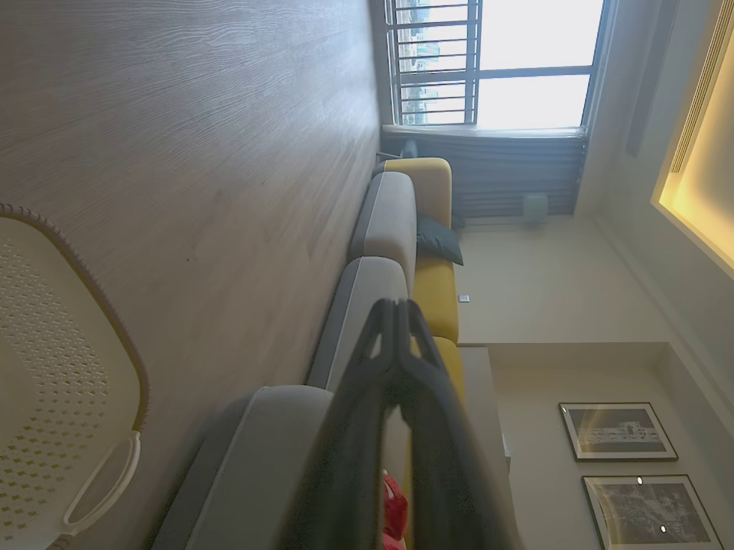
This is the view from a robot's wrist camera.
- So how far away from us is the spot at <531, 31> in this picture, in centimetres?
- 346.9 centimetres.
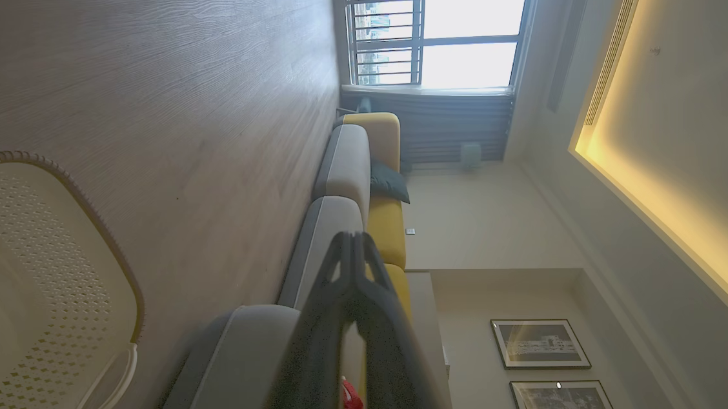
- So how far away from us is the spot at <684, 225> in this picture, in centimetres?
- 239.4 centimetres.
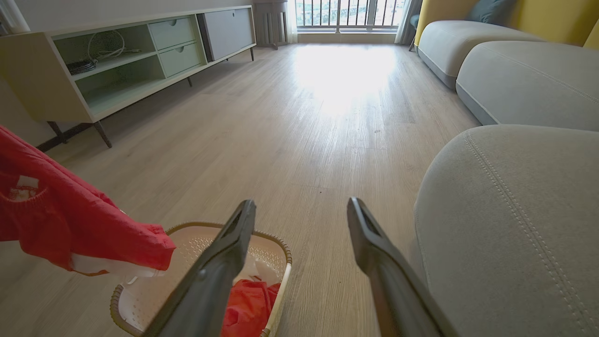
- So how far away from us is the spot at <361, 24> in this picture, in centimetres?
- 341.2 centimetres.
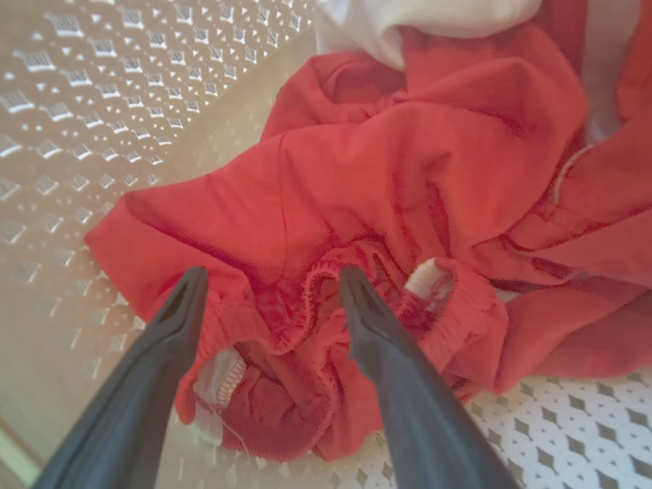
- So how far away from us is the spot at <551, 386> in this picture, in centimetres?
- 17.3 centimetres.
